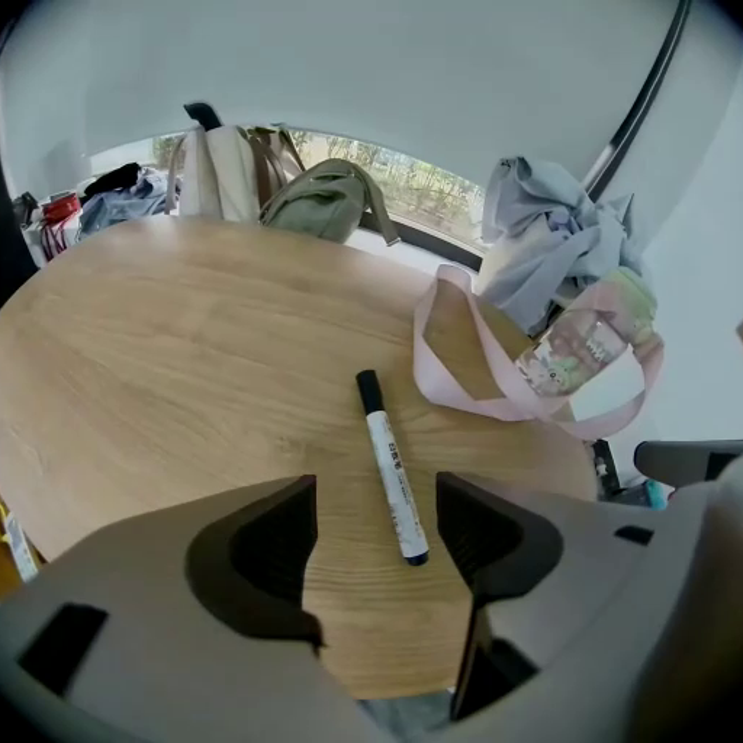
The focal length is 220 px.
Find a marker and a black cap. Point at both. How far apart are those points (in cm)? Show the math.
Marker: pixel (402, 510), depth: about 12.7 cm
Black cap: pixel (370, 393), depth: about 17.2 cm
Gap in the image plane: about 7.5 cm
Depth gap = 17.2 - 12.7 = 4.5 cm
Distance = sqrt(gap in the image plane^2 + depth gap^2) = sqrt(7.5^2 + 4.5^2) = 8.7 cm
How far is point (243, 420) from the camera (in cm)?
14.3
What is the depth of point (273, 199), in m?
0.310
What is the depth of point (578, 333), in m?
0.183
